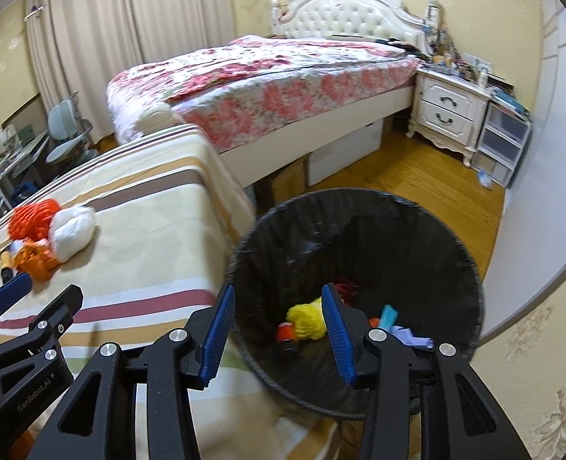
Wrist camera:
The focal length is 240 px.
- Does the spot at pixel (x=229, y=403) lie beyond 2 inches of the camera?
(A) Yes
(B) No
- A
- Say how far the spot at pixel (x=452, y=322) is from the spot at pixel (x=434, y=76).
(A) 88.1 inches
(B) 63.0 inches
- B
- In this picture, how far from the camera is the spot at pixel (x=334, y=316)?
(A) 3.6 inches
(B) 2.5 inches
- A
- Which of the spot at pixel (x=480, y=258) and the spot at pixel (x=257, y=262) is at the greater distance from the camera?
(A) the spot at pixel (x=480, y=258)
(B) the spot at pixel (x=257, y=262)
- A
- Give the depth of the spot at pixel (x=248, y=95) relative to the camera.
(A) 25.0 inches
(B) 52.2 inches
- A
